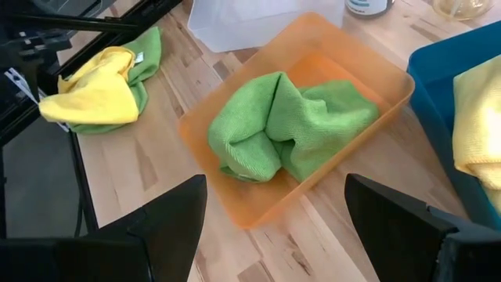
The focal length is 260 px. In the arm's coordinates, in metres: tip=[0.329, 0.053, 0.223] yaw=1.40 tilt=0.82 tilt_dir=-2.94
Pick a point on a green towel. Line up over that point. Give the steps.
Green towel: at (282, 124)
Going straight down, the gripper lands at: (333, 227)
Offset right in the image ~ -0.042 m
Offset up in the image ~ 0.118 m
Image right, in the arm's axes = (cos(yaw), sin(yaw)) = (cos(1.40), sin(1.40)) = (0.170, 0.985)
Image up, in the arm's axes = (-sin(yaw), cos(yaw)) = (-0.985, 0.170)
Move = offset right * image right + offset up * image up = -0.042 * (0.170, 0.985) + 0.118 * (-0.985, 0.170) = (-0.123, -0.021) m
Target = tip + move = (0.329, 0.053) + (-0.123, -0.021) = (0.206, 0.032) m
Distance to move = sqrt((-0.123)**2 + (-0.021)**2) = 0.125 m
Already lined up (within 0.02 m)? 0.125 >= 0.02, so no
